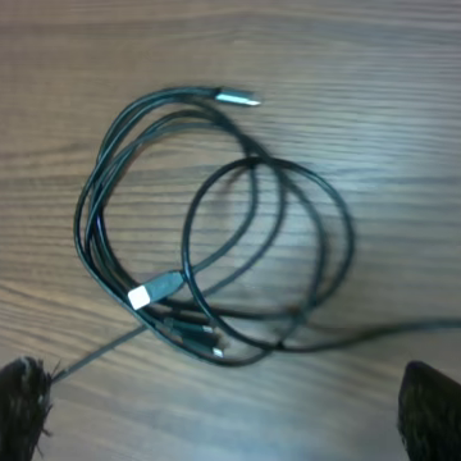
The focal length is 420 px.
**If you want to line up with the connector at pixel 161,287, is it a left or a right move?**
left

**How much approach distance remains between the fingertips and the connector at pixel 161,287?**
~180 mm

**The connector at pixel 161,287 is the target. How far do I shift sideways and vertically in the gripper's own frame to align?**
left 50 mm and down 90 mm

